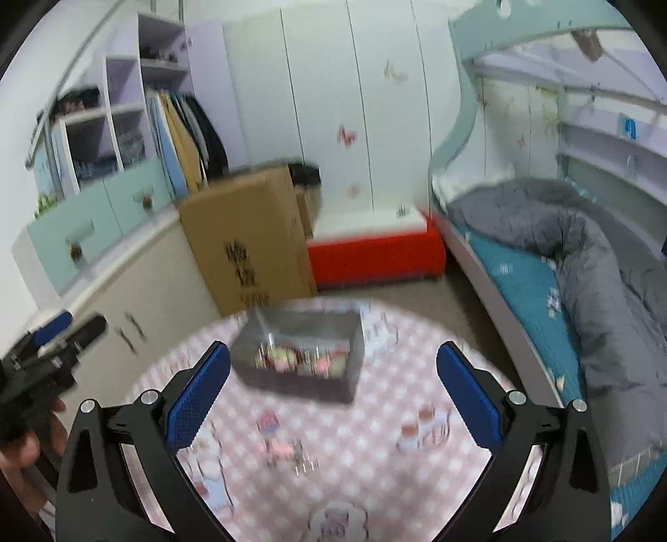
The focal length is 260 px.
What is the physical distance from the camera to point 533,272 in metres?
0.77

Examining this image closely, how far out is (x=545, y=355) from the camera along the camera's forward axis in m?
0.50

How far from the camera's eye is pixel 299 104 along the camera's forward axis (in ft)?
4.19

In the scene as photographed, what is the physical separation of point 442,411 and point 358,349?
0.12 metres

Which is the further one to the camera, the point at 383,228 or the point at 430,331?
the point at 383,228

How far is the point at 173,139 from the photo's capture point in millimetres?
918

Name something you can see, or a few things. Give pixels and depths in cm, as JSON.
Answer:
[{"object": "box", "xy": [300, 358], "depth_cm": 32.5}]

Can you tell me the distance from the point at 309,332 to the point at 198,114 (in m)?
1.40

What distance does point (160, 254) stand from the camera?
0.84 m

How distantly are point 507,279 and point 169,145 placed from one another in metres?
1.52

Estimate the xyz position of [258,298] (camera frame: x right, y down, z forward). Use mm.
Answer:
(-341, 121, 1146)

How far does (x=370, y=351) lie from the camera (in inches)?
12.61

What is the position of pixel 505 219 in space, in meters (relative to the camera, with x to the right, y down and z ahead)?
(0.796, -0.244, 0.979)

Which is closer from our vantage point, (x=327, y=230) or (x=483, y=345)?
(x=483, y=345)

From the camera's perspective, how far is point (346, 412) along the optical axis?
0.25 meters

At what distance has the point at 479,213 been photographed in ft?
3.61

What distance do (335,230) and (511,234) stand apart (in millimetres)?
924

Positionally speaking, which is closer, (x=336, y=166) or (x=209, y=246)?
(x=209, y=246)
